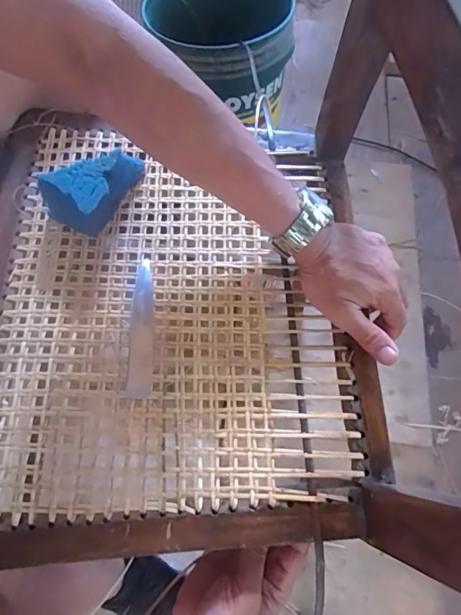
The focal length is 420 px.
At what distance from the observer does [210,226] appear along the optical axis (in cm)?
45.1

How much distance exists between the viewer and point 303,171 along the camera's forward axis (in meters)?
0.48

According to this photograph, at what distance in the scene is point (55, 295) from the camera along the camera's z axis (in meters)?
0.42

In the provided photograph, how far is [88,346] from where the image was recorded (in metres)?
0.40

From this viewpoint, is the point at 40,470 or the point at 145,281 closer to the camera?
the point at 40,470

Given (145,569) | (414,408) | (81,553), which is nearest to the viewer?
(81,553)

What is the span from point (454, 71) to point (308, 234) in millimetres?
158

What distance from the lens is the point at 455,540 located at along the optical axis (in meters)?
0.23

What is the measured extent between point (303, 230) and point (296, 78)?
1003 mm

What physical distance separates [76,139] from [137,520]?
1.360 ft

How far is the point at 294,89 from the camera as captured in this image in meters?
1.17

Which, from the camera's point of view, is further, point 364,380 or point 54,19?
point 364,380

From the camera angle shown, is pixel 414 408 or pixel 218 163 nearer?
pixel 218 163

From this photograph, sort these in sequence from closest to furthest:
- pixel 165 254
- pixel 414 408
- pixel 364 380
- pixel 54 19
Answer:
1. pixel 54 19
2. pixel 364 380
3. pixel 165 254
4. pixel 414 408

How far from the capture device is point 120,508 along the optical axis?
34.9 cm

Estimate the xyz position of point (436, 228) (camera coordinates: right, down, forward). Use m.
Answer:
(0.459, -0.175, 0.937)

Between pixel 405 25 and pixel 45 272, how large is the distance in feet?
1.24

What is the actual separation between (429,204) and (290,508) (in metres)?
0.85

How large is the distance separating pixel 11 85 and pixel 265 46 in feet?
1.51

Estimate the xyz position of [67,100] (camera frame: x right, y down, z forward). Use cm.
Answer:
(-19.5, -24.7, 50.4)

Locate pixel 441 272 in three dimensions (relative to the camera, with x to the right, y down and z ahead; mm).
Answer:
(459, -76, 914)

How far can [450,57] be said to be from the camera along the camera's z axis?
0.26 metres

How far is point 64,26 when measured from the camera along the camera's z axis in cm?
28.6
